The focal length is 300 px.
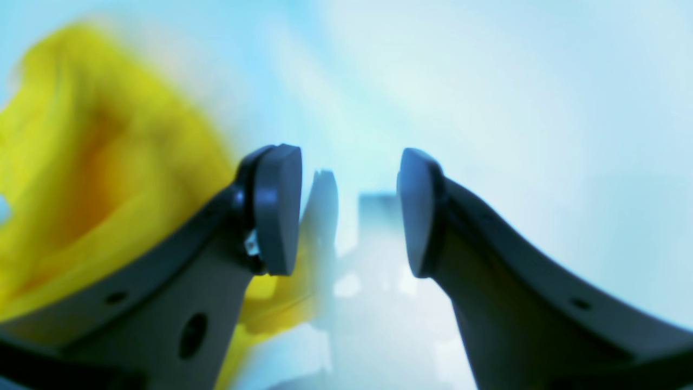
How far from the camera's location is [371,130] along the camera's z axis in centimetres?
16.6

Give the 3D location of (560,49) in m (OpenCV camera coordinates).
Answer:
(0.109, -0.075, 0.151)

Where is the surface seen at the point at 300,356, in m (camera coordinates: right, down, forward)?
(-0.029, 0.100, 0.185)

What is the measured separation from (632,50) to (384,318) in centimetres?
19.4

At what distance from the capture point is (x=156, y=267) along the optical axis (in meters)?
0.063

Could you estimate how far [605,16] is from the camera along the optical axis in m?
0.150

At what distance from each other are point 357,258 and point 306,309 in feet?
0.149

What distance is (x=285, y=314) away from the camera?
0.599 ft

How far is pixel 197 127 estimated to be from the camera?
0.153 m

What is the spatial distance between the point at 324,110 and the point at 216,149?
0.200 ft

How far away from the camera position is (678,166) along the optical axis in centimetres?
15.4

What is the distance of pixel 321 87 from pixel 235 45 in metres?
0.054

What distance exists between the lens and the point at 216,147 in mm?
153

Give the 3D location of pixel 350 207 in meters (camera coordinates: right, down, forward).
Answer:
(0.002, 0.007, 0.172)

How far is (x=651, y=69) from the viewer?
14.8 cm

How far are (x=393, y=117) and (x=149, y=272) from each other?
0.136 meters

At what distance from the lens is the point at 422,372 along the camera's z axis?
0.180 metres

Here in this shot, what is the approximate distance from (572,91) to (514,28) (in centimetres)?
4.5
